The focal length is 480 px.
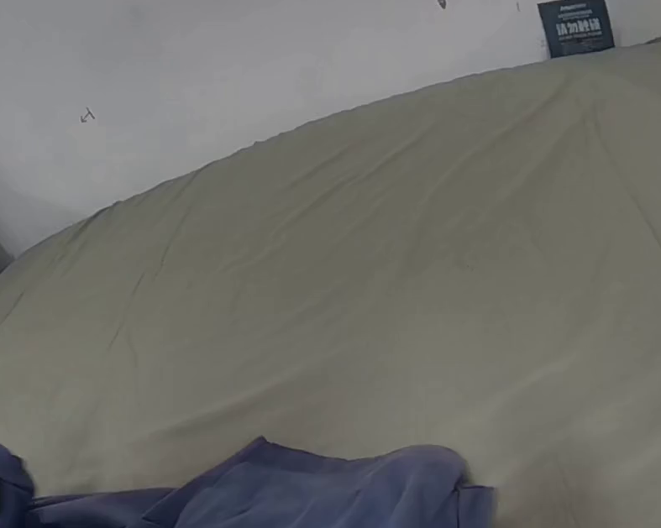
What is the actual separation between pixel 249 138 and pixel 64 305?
2.287 ft

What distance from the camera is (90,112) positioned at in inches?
49.37

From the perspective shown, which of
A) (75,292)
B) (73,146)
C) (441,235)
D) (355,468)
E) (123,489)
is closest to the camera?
(355,468)

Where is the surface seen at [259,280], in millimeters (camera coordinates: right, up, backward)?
(-80, -18, -542)

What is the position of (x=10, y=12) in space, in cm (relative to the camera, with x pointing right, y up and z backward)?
(-89.6, 78.8, -108.1)

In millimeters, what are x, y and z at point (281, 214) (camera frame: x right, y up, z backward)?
(-69, 72, -680)

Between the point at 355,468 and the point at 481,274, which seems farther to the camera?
the point at 481,274

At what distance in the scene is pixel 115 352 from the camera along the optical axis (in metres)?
0.546

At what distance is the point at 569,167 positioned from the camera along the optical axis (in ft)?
1.662

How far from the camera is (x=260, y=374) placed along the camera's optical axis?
407 mm

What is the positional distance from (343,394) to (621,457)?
205mm

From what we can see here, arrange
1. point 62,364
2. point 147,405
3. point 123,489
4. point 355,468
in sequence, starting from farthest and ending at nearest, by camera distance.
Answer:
point 62,364, point 147,405, point 123,489, point 355,468

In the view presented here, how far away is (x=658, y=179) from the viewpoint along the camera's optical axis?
0.431m

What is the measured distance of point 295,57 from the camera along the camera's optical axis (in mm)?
1147

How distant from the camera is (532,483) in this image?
0.240 m

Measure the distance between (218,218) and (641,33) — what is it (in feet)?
3.692

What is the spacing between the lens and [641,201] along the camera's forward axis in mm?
414

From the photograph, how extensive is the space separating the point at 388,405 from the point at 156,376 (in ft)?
0.867

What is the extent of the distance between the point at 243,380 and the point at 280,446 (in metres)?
0.095

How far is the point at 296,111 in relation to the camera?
122.1 centimetres

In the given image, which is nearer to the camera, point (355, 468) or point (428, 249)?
point (355, 468)

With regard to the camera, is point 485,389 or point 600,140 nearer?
point 485,389

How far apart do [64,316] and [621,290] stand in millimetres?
788
